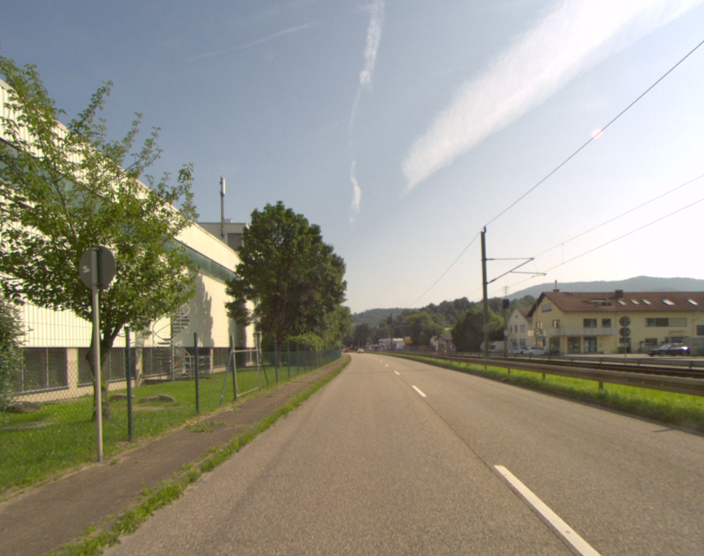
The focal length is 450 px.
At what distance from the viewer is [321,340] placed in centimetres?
3851

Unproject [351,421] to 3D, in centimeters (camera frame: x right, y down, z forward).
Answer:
(1, 328, 982)

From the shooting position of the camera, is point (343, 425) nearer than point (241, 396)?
Yes

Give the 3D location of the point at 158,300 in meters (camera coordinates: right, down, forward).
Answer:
(-3.82, 0.48, 9.10)

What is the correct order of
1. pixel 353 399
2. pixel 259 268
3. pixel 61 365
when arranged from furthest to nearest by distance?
pixel 259 268
pixel 61 365
pixel 353 399

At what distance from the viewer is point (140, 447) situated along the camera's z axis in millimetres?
7107

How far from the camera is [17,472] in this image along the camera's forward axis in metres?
5.45

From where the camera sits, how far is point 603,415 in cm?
934

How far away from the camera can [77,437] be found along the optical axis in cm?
771

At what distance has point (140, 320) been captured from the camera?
8849 mm

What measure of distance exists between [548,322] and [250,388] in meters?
63.1

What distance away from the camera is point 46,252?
762 centimetres

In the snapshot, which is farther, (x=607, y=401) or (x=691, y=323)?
(x=691, y=323)

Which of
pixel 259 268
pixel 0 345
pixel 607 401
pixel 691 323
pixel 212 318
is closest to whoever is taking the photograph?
pixel 0 345

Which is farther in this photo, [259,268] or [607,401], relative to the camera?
[259,268]

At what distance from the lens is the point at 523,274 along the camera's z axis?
102 ft

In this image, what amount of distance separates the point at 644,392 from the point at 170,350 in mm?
23435

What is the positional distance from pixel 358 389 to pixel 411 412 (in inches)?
268

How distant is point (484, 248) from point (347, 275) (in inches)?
390

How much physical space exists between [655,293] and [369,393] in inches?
2854

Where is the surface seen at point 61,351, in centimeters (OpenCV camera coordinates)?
(-1060, 277, 1664)

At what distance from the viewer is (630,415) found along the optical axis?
8.62 metres

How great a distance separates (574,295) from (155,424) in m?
70.8
